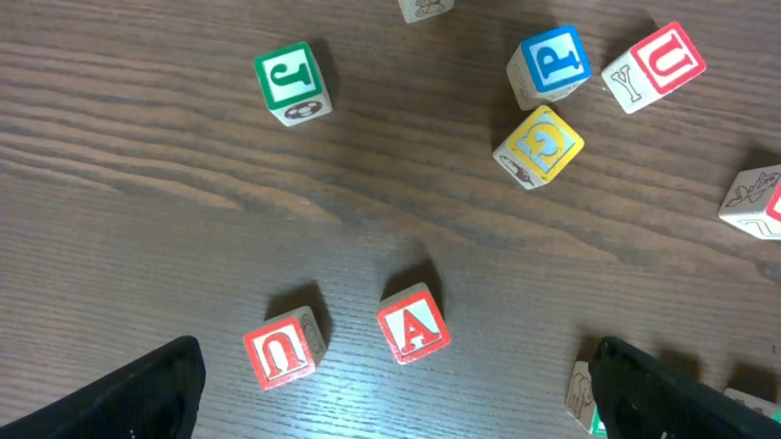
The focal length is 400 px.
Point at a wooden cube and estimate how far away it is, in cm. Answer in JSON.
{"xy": [541, 146], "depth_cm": 20.1}
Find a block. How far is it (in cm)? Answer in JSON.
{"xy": [660, 62], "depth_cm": 20.1}
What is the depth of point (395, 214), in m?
0.231
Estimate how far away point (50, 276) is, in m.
0.233
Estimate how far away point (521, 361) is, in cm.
22.7
